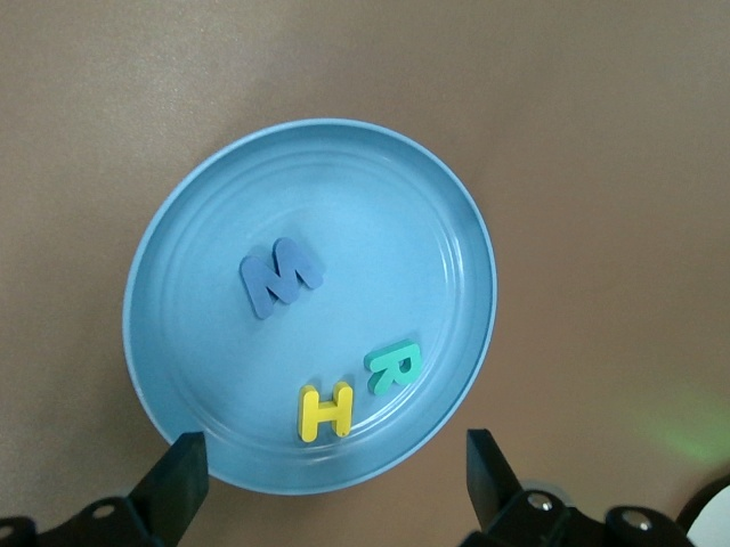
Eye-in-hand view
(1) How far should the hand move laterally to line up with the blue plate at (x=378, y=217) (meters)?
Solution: right by 0.018
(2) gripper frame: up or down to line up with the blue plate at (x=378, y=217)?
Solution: up
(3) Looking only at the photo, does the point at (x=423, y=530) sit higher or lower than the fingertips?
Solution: lower
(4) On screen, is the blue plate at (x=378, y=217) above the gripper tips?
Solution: yes
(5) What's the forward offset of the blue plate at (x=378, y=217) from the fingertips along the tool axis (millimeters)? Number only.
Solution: 95
